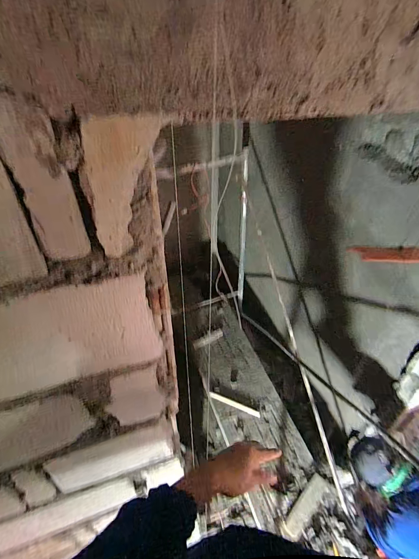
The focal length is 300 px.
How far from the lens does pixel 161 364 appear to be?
2.005 feet

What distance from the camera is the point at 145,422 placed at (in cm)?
66.8

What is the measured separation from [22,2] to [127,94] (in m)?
0.091

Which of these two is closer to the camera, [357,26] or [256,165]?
[357,26]

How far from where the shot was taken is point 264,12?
27.9cm

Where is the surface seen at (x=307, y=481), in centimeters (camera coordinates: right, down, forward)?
(50.0, 103.1, 154.2)

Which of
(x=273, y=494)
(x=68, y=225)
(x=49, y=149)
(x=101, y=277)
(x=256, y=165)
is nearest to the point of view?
(x=49, y=149)

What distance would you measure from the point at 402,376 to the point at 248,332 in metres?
1.158

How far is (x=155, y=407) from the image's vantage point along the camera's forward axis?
64.5cm

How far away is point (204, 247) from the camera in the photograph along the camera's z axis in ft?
7.666

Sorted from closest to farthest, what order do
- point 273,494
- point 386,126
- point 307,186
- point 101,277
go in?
point 101,277 < point 386,126 < point 273,494 < point 307,186

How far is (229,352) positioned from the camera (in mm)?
2083

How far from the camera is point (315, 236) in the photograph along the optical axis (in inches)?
69.45

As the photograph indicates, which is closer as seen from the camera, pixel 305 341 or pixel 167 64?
pixel 167 64

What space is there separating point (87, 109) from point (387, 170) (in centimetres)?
131.6

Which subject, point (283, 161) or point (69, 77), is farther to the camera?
point (283, 161)

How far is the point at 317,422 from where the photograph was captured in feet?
5.004

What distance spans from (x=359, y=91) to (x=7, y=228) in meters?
0.427

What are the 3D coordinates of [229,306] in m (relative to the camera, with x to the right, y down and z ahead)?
(0.156, 0.211, 2.365)

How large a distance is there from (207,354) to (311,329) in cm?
71.7

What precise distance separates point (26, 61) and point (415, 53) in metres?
0.409

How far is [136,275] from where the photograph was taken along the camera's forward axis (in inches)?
16.52

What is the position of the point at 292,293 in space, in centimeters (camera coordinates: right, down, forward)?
(60.4, 10.1, 220.3)
